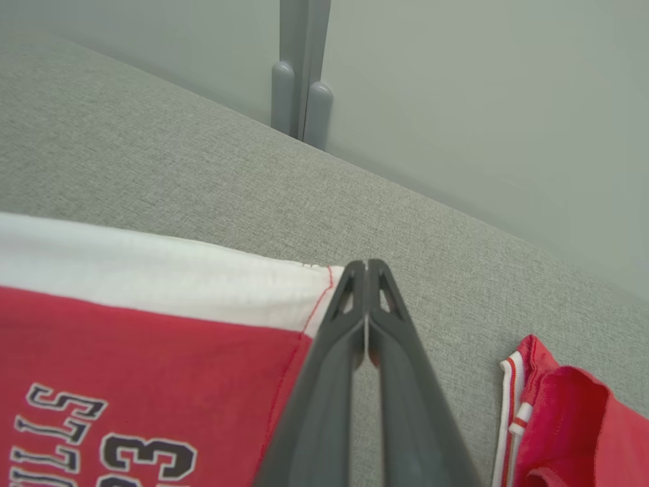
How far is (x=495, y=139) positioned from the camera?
0.47 meters

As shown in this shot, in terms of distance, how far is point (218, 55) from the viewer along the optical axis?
57.3 centimetres

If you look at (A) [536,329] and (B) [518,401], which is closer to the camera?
(B) [518,401]

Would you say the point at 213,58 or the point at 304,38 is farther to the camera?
the point at 213,58

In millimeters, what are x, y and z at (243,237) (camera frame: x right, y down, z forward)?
(-51, -4, 217)

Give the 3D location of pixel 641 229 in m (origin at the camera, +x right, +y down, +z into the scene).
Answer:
(0.496, -0.022, 0.471)

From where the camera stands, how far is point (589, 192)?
1.518ft

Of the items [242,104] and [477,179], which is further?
[242,104]

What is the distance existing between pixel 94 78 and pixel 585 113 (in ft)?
1.73

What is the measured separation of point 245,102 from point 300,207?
46.8 centimetres

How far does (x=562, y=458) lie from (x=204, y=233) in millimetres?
227

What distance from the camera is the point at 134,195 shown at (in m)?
0.22

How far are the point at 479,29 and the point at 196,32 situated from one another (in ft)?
1.45

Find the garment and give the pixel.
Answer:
(123, 318)

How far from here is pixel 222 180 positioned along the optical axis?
243 mm

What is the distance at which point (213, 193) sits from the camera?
9.17 inches

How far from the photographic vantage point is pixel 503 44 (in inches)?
14.64

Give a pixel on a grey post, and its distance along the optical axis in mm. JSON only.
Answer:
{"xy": [299, 67], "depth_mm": 522}

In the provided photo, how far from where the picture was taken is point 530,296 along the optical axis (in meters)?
0.24
